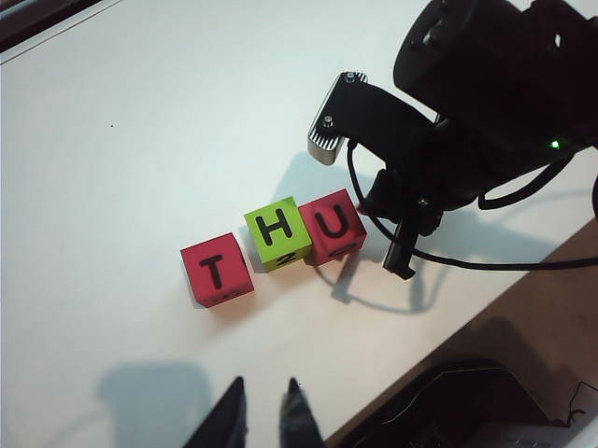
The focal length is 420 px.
1. Find the distance between pixel (164, 98) and pixel (94, 40). (in cm) Write numbers in words.
Twelve centimetres
2. Find the distance between pixel (362, 432) and pixel (296, 146). (in cm) Write numbers in words.
Seventy-nine centimetres
3. Find the distance between pixel (554, 208) and pixel (134, 298). (in cm) Write numbers in words.
Forty-five centimetres
4. the depth at pixel (296, 146) (cm)? Write numbers in words.
Forty-eight centimetres
5. Camera-to-pixel (164, 98) range (cm)? Write numbers in words.
Fifty centimetres
6. How far into the scene is pixel (554, 208), counting from the camera (cm)? Write numbers in words.
Forty-six centimetres
7. How much distance separates the camera from pixel (94, 40) (cm)? Write numbers in words.
Fifty-two centimetres
8. Need depth of pixel (462, 31) from the camera. (in cm) Write numbers in words.
Nineteen centimetres
